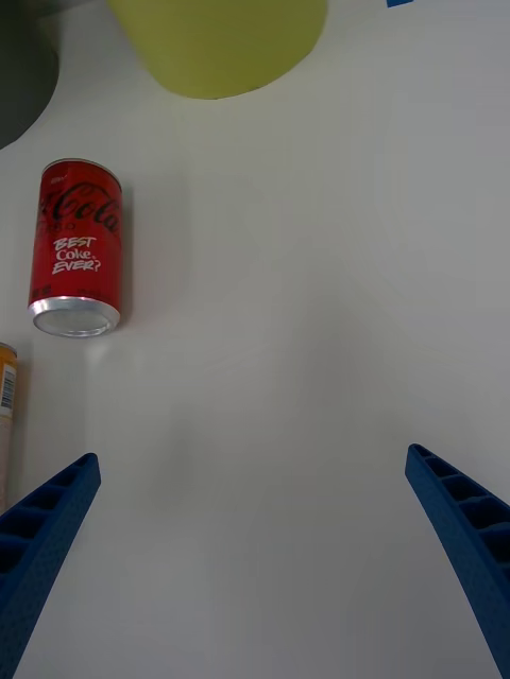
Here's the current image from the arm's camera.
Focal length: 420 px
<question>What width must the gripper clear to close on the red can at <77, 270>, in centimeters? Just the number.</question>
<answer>5.0</answer>
